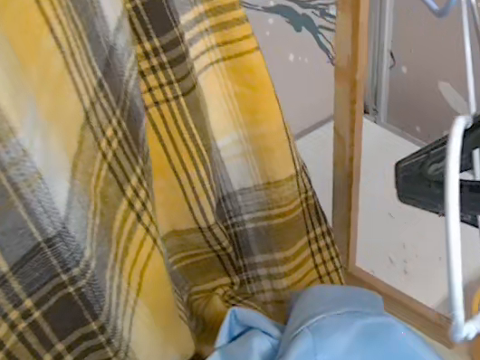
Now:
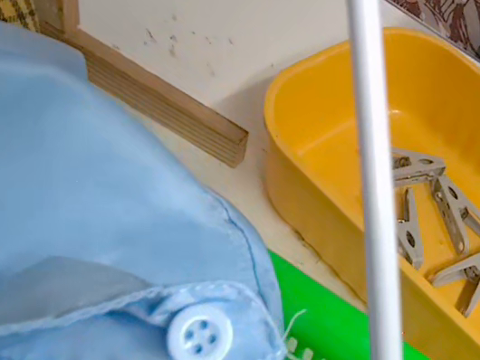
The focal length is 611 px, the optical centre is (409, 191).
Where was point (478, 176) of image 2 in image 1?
out of view
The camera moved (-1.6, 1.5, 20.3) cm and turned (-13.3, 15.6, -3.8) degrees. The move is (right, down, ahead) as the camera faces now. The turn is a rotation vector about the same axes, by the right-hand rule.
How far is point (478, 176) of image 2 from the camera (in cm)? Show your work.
In image 1: out of view, so can't triangulate
Depth ≈ 44.0 cm
